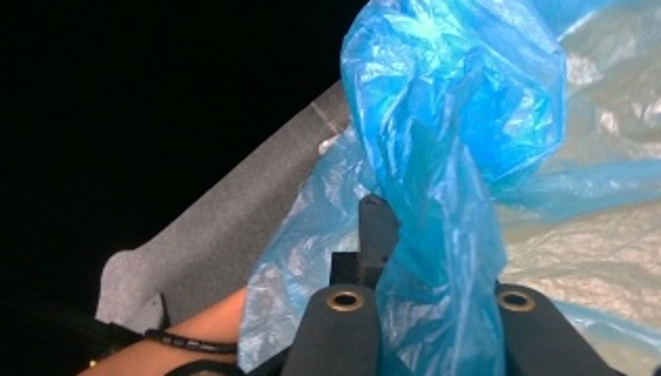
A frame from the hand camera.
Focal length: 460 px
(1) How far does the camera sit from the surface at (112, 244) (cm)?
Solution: 152.7 cm, roughly.
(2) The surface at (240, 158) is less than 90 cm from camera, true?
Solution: No
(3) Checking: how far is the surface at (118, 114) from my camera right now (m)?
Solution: 1.231 m, roughly.
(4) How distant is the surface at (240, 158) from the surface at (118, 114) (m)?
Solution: I get 0.376 m.
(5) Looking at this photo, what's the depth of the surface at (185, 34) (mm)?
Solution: Maybe 1154 mm.
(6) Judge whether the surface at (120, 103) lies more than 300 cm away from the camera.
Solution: No
